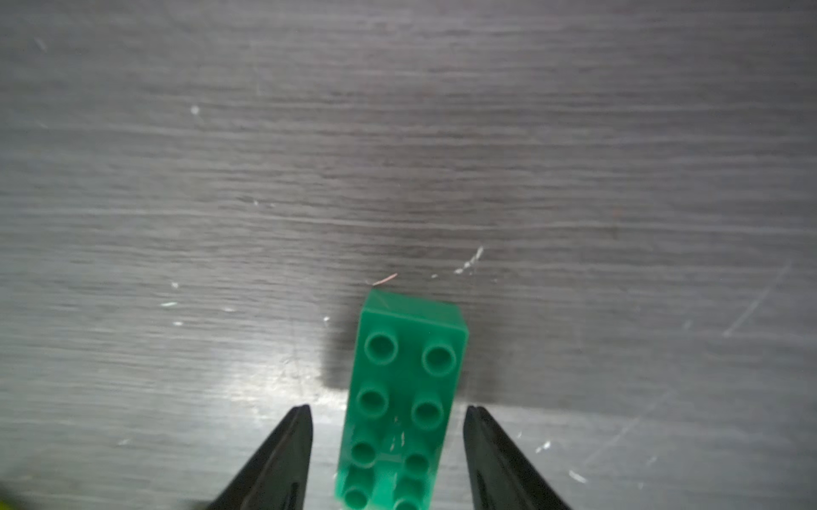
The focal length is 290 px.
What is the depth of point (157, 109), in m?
0.098
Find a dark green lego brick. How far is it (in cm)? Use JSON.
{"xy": [412, 332], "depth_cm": 8.2}
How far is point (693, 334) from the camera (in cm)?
9.7
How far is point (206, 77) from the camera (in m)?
0.095
